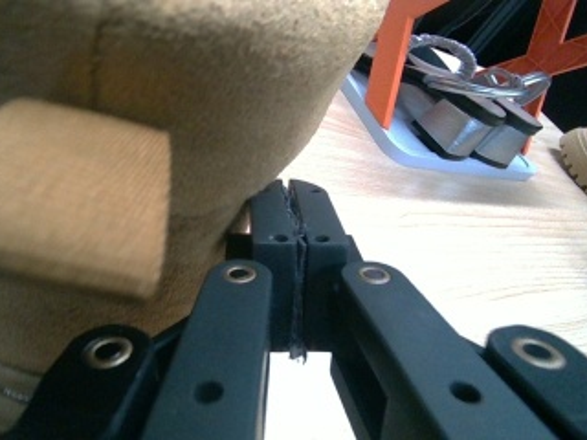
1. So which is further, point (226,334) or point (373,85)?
point (373,85)
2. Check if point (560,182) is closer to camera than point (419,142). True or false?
false
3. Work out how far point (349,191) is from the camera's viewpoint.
approx. 290 mm
